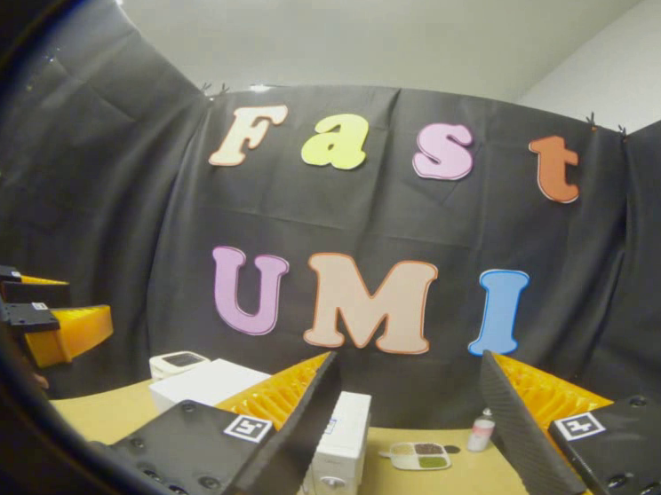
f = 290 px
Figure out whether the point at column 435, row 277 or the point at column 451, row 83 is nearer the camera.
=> The point at column 435, row 277.
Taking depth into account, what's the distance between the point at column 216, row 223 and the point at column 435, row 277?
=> Roughly 29.3 inches.
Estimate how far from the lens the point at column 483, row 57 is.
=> Roughly 57.5 inches.
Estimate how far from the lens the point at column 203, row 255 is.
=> Roughly 36.7 inches.
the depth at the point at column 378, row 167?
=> Roughly 32.9 inches.
